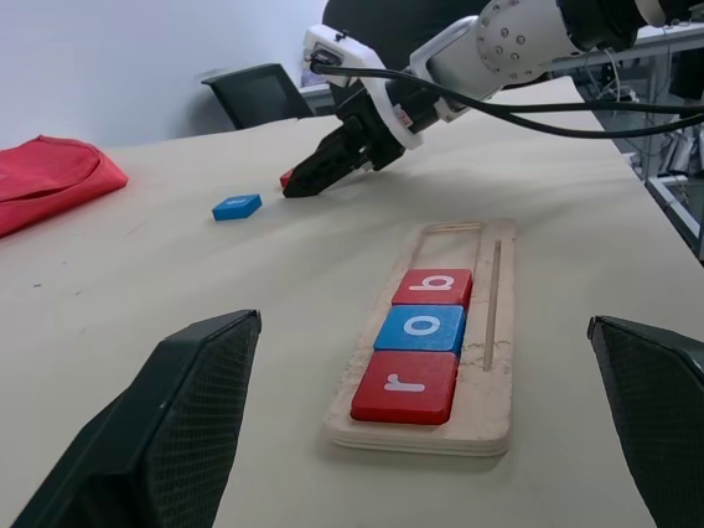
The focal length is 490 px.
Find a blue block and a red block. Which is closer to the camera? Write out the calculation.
Blue block: pixel (412, 327), depth ~ 17.9 cm
Red block: pixel (407, 387), depth ~ 15.2 cm
Comparison: 15.2 < 17.9
Answer: red block
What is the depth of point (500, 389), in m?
0.150
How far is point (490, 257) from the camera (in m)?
0.226
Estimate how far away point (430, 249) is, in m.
0.251
